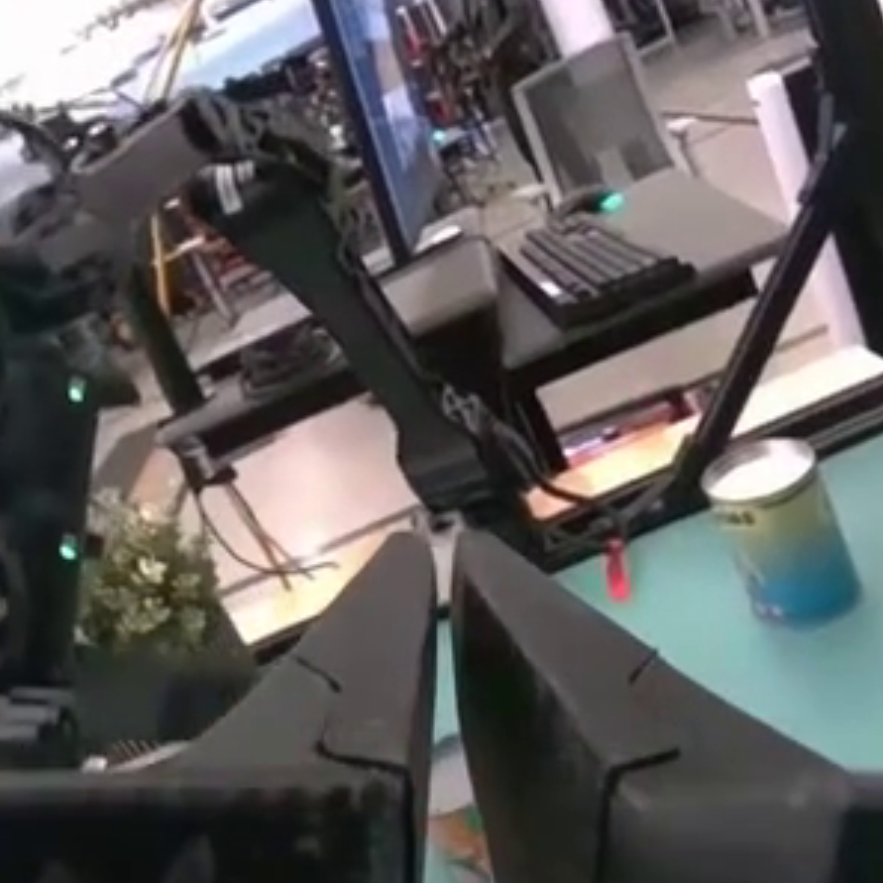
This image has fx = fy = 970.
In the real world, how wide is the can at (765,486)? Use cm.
6.0 centimetres
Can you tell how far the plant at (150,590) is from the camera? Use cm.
65.8 centimetres
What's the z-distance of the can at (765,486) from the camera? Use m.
0.579 metres
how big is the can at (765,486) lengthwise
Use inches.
4.6 inches
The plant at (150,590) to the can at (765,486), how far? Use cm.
40.3 centimetres
